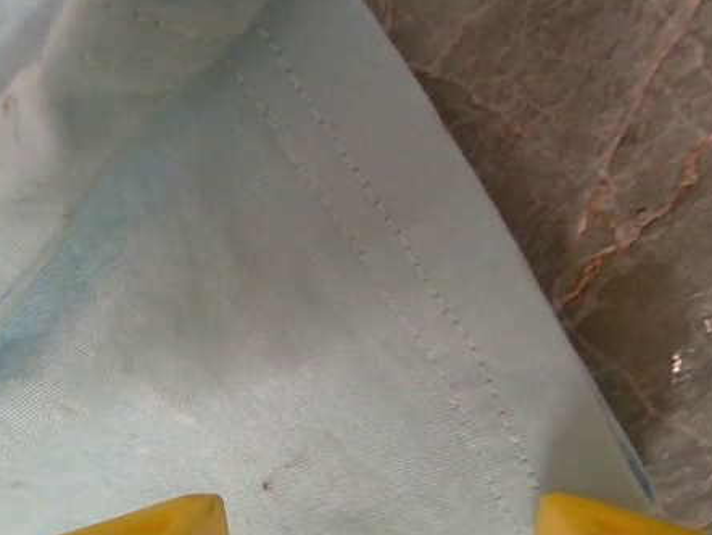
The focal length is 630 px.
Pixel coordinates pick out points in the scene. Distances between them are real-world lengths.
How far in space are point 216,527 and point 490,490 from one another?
0.05 meters

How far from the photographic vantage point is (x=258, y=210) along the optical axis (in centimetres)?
9.9

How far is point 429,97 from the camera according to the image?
0.290 ft

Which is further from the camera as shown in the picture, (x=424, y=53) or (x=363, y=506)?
(x=363, y=506)

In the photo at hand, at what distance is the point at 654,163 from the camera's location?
85mm

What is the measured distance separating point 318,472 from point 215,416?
0.02 metres

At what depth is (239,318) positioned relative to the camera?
10.7cm

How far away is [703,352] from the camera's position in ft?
0.30

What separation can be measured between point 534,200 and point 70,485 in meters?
0.11

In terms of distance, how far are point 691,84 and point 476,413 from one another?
5.9cm

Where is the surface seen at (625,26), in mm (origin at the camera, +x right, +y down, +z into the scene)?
(34, -31, 79)

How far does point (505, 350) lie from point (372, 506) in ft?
0.14

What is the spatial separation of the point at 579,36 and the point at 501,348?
0.05 meters

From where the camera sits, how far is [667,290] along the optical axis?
91mm

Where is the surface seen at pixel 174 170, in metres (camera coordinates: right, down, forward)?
(-0.028, -0.015, 0.100)

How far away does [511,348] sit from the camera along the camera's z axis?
9.9 cm

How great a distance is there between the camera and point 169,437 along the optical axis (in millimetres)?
120

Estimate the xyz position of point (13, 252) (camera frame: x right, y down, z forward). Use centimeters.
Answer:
(-5.6, -0.2, 10.5)

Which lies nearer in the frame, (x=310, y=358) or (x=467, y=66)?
(x=467, y=66)

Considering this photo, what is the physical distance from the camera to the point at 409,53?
8.7cm
